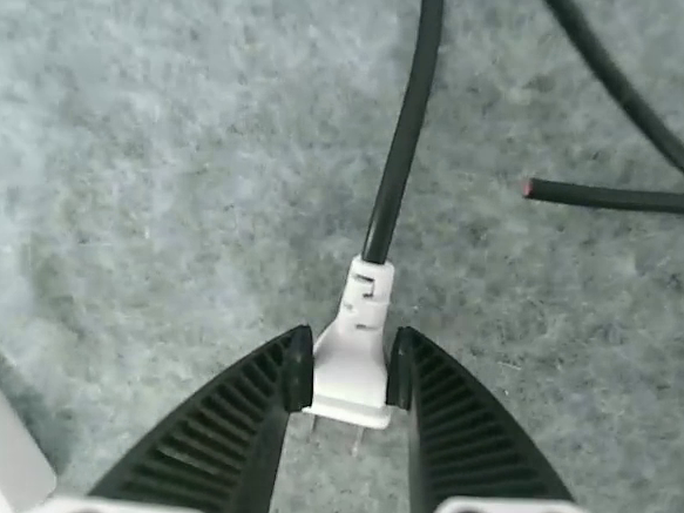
What distance separates the metal prongs seen at <358, 438> from the camera?
[A] 10.6 inches
[B] 5.4 inches
[C] 2.7 inches
B
How far off is the white two-prong plug seen at <354, 366> from whoever took this picture?
[A] 4.7 inches
[B] 2.3 inches
A
What's the distance to point <586, 150> from the camera position?
[A] 3.0 inches
[B] 1.9 inches
[C] 4.7 inches
C
What's the camera's distance to the grey carpet seen at <147, 179>?
[A] 7.6 inches
[B] 11.3 inches
[C] 5.0 inches
C
How far apart are the grey carpet seen at <147, 179> and the white two-prong plug seen at <354, 366> in real space, point to point?
[A] 4.1 inches
[B] 2.6 inches
[C] 6.4 inches
B
depth from camera for point <163, 148>
[A] 1.2 inches
[B] 2.5 inches
[C] 5.0 inches
C
Q: distance between point <586, 150> and the metal prongs seen at <358, 438>?
[A] 3.5 inches
[B] 1.9 inches
A
